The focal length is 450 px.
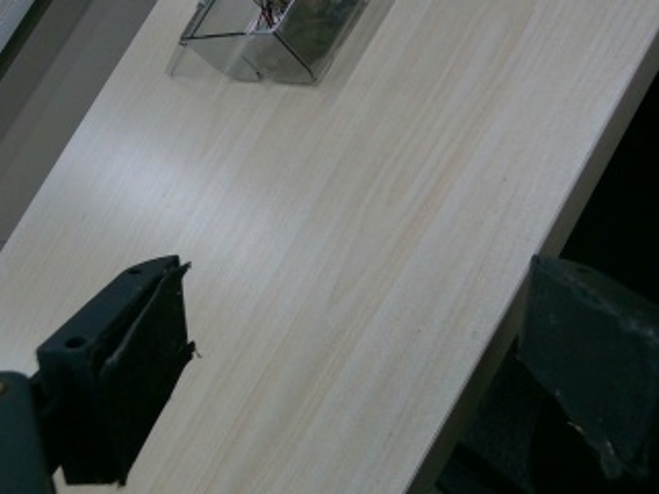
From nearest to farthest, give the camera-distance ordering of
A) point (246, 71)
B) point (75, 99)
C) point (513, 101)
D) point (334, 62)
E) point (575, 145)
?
point (575, 145) < point (513, 101) < point (334, 62) < point (246, 71) < point (75, 99)

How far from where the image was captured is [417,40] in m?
0.231

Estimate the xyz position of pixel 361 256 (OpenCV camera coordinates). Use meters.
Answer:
(0.013, 0.004, 0.191)

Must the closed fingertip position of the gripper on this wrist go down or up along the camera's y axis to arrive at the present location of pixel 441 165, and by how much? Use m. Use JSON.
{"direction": "up", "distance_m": 0.041}

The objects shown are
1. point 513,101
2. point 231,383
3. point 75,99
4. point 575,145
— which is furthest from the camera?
point 75,99

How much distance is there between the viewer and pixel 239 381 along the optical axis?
202mm

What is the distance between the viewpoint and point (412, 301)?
0.167 metres

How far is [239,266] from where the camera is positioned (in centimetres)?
23.9

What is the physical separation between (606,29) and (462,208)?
0.274 feet

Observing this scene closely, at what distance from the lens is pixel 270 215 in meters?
0.242

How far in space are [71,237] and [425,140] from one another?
1.204ft

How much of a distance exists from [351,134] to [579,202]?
0.379ft

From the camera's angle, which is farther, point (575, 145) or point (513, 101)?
point (513, 101)

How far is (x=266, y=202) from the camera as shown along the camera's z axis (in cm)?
25.0

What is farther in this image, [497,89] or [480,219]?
[497,89]

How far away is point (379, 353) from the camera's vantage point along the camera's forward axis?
166 millimetres

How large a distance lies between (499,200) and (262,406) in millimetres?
126

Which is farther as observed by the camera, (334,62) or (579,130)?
(334,62)

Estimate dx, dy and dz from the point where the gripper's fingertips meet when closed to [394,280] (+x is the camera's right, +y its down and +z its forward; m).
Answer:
(0.019, 0.006, 0.062)

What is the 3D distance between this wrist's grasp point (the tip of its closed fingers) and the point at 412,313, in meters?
0.059

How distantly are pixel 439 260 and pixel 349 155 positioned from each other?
8.2cm

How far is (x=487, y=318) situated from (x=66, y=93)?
3.347 feet

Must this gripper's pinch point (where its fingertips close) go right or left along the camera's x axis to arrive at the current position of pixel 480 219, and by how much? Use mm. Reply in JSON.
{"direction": "right", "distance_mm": 49}

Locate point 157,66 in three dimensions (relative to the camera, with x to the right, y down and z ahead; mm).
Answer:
(-189, -198, 484)

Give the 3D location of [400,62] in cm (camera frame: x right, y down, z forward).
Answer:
(3.6, -9.5, 23.1)

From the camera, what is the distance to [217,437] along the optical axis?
0.196 m

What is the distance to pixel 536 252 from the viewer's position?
14.7 centimetres
